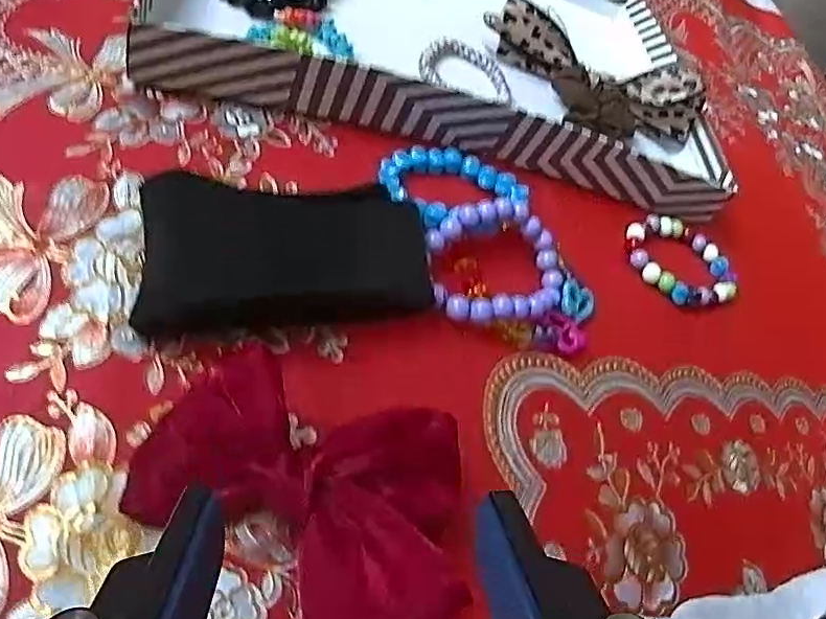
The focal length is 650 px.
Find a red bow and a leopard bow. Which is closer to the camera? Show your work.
Red bow: at (368, 498), depth ~ 18.7 cm
Leopard bow: at (659, 101), depth ~ 33.5 cm
Compare the depths: 18.7 < 33.5
Answer: red bow
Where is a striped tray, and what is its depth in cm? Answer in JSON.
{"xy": [654, 172], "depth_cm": 29.8}
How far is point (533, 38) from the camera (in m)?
0.335
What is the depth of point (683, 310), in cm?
29.8
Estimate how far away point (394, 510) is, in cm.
18.7
